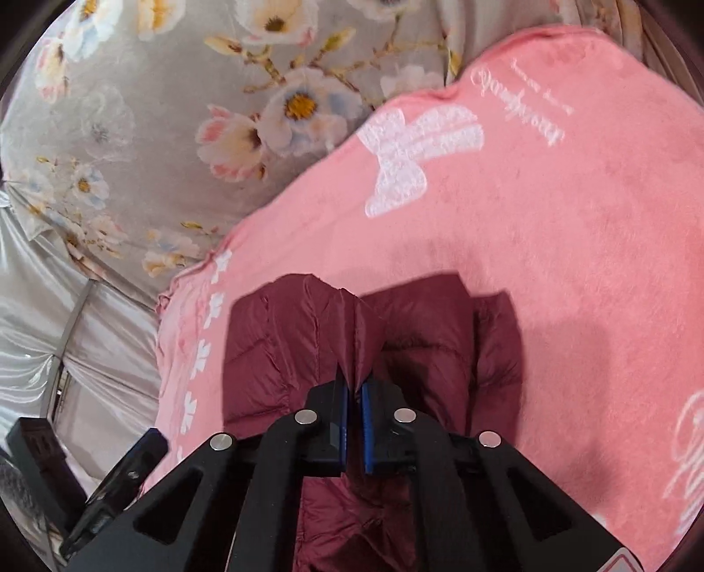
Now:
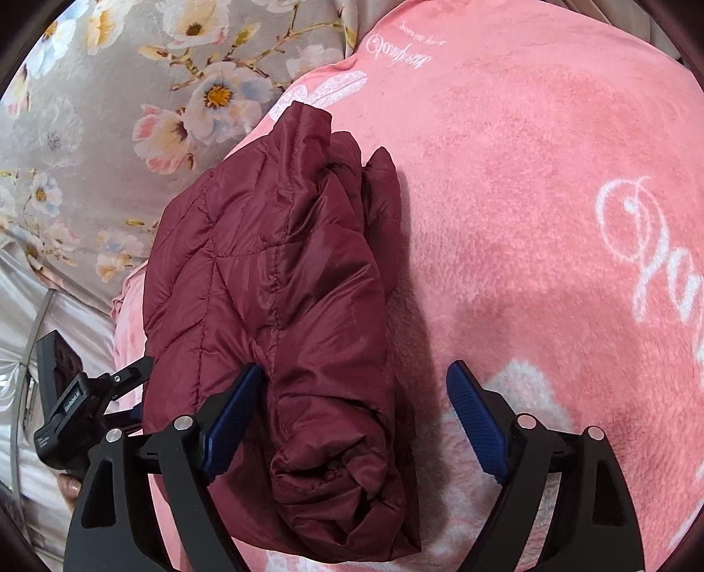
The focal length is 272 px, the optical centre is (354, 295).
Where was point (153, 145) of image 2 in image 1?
[220, 150]
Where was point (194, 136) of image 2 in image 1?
[268, 146]
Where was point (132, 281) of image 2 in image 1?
[182, 280]
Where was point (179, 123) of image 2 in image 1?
[252, 131]
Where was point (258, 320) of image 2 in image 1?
hidden
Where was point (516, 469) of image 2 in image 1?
on the gripper
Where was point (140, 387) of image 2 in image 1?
[192, 404]
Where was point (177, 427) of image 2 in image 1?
on the gripper
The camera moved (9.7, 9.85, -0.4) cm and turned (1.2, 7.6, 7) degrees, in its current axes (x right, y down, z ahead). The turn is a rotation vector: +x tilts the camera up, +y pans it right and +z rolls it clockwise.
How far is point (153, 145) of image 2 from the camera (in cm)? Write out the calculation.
Match in image 1: (220, 150)
Lens distortion: too large to triangulate
Depth by eye ≈ 44.9 cm
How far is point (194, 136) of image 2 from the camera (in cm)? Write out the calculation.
Match in image 1: (268, 146)
Lens distortion: too large to triangulate
Depth by eye ≈ 49.0 cm
